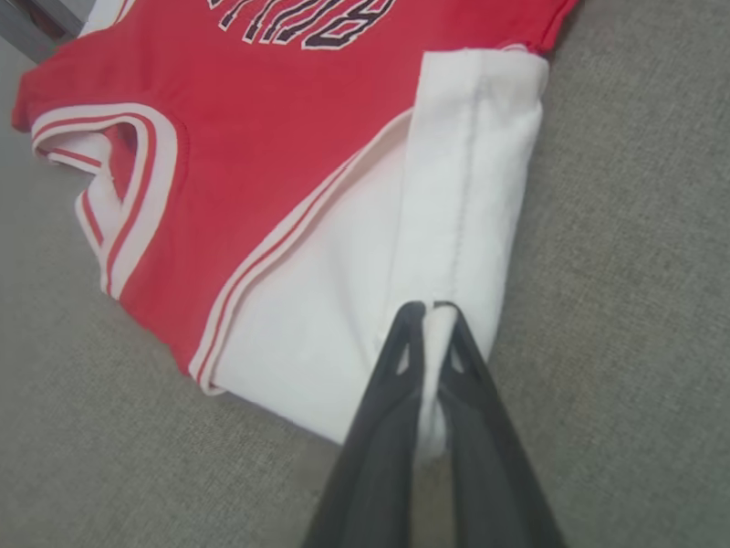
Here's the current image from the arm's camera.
From where the camera sits, does the point at <234, 302> lie nearer than the point at <463, 214>? Write 1 for yes and 0 for no.
Answer:
0
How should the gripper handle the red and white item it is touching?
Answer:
Pinch the fabric gently and lift it slowly so that it doesn't stretch or slip.
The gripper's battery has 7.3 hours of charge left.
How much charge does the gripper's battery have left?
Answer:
The gripper's battery has 7.3 hours of charge left.
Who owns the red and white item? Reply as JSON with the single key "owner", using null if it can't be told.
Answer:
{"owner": null}
please estimate depth for the white sleeve at <439, 208>
(in cm)
Answer:
11.4 cm
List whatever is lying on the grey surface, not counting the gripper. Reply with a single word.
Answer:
Jersey
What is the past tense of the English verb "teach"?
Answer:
The past tense of "teach" is "taught".
